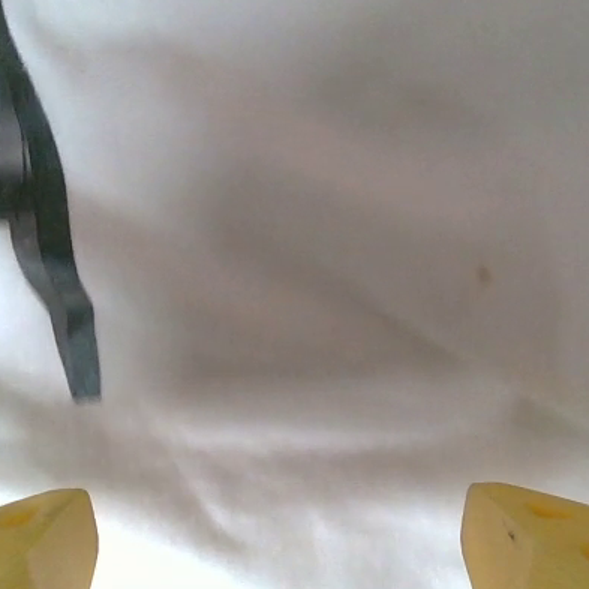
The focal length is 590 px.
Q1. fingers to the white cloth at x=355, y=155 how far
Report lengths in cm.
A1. 6.4 cm away.

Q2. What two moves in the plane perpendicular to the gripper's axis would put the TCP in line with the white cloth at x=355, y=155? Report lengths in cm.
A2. You'd move 1.4 cm to the right and 4.9 cm up.

